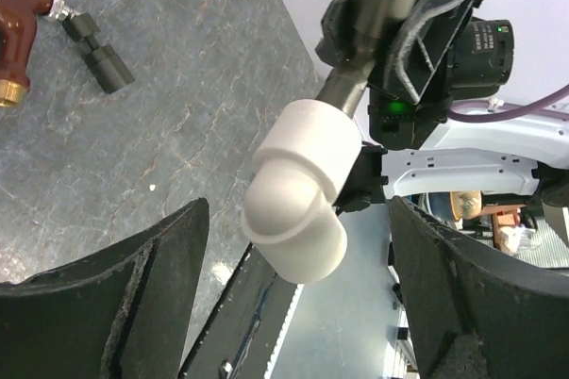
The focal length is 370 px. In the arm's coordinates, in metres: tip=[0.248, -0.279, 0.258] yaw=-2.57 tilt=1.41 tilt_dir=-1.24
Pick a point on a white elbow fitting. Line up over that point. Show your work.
White elbow fitting: at (299, 181)
Spot straight below the gripper: (33, 252)
Offset right in the image ≈ -0.018 m (measured parallel to the ground, though from here the point appears right of the landing spot)
Offset up in the image ≈ 0.001 m
Image right, in the arm's axes = (cos(yaw), sin(yaw)) = (cos(-2.57), sin(-2.57)) = (-0.841, -0.541)
Image up, in the arm's axes = (-sin(yaw), cos(yaw)) = (0.541, -0.841)
Move = offset right × image right + offset up × image up = -0.018 × (-0.841, -0.541) + 0.001 × (0.541, -0.841) = (0.016, 0.009) m
New position = tip + move = (0.248, -0.279) + (0.016, 0.009) = (0.264, -0.270) m
Distance to move = √(0.016² + 0.009²) = 0.018 m
Already lined up (within 0.02 m)? 0.018 < 0.02, so yes
